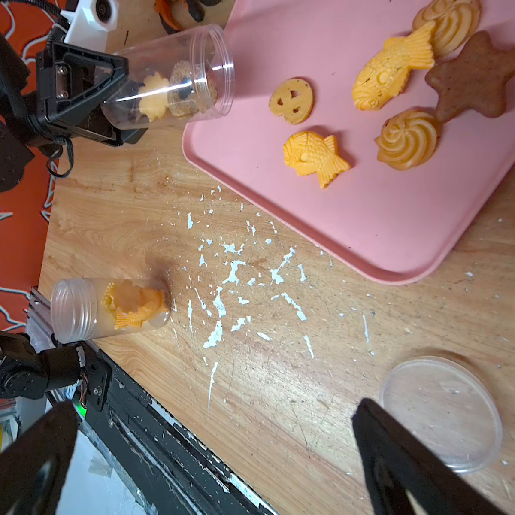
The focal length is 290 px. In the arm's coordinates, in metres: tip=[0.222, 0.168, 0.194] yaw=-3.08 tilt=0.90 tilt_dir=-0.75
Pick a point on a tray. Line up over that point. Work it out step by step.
Tray: pixel (392, 213)
Spot straight below the gripper: (365, 345)
Gap right in the image ≈ 0.026 m
Gap up in the image ≈ 0.096 m
Image right, in the arm's axes = (cos(yaw), sin(yaw)) = (cos(-3.08), sin(-3.08)) = (-0.998, -0.062)
Image up, in the arm's axes = (-sin(yaw), cos(yaw)) = (0.062, -0.998)
Move = gap right × image right + gap up × image up = 0.026 × (-0.998, -0.062) + 0.096 × (0.062, -0.998) = (-0.020, -0.097) m
Goal = tip + move = (0.222, 0.168) + (-0.020, -0.097) = (0.202, 0.071) m
Distance to move = √((-0.020)² + (-0.097)²) = 0.099 m
Lined up before moving (within 0.02 m)? 0.099 ≥ 0.02, so no
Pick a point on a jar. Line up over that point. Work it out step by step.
Jar: pixel (173, 85)
Spot straight below the gripper: (365, 345)
Gap right in the image ≈ -0.125 m
Gap up in the image ≈ 0.215 m
Image right, in the arm's axes = (cos(yaw), sin(yaw)) = (cos(-3.08), sin(-3.08)) = (-0.998, -0.062)
Image up, in the arm's axes = (-sin(yaw), cos(yaw)) = (0.062, -0.998)
Move = gap right × image right + gap up × image up = -0.125 × (-0.998, -0.062) + 0.215 × (0.062, -0.998) = (0.138, -0.207) m
Goal = tip + move = (0.222, 0.168) + (0.138, -0.207) = (0.360, -0.039) m
Distance to move = √(0.138² + (-0.207)²) = 0.249 m
Lined up before moving (within 0.02 m)? 0.249 ≥ 0.02, so no
